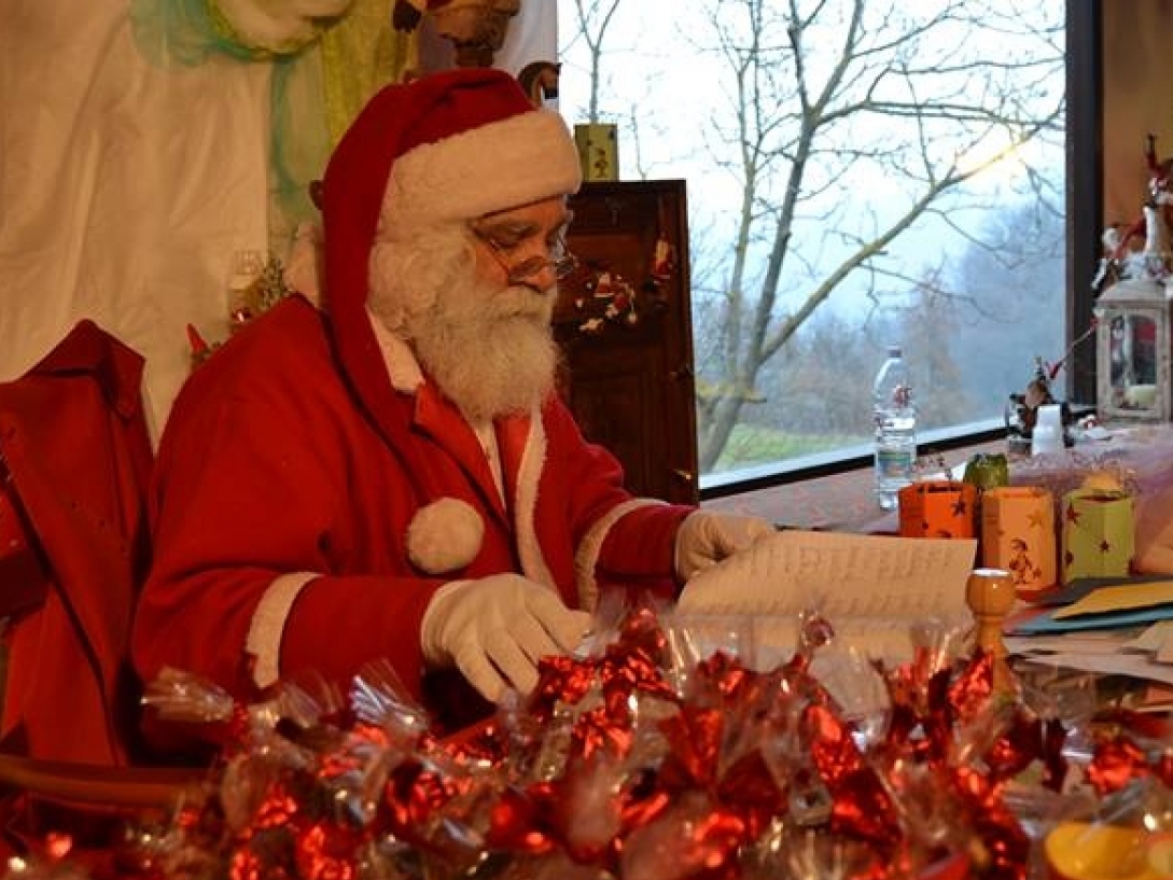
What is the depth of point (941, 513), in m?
2.010
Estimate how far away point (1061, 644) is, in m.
1.698
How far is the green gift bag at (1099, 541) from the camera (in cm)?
197.9
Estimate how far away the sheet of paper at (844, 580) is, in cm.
177.9
